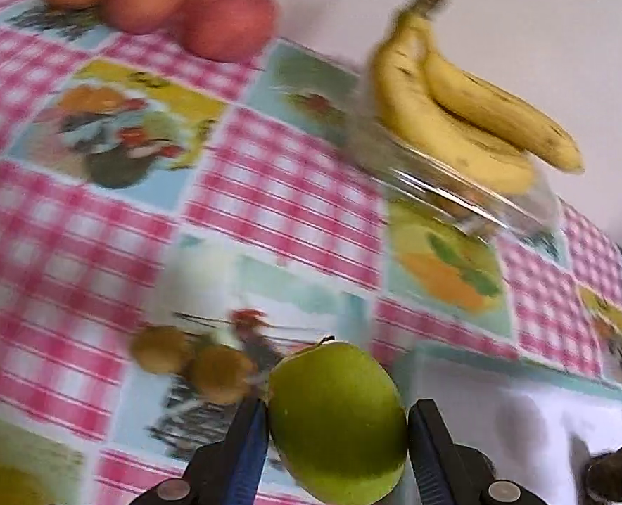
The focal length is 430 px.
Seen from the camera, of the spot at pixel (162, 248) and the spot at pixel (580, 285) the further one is the spot at pixel (580, 285).
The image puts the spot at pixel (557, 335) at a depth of thirty-two centimetres.
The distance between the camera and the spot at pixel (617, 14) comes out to thirty centimetres.
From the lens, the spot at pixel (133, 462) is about sixteen centimetres away.
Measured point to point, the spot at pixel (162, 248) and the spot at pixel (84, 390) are nine centimetres apart.
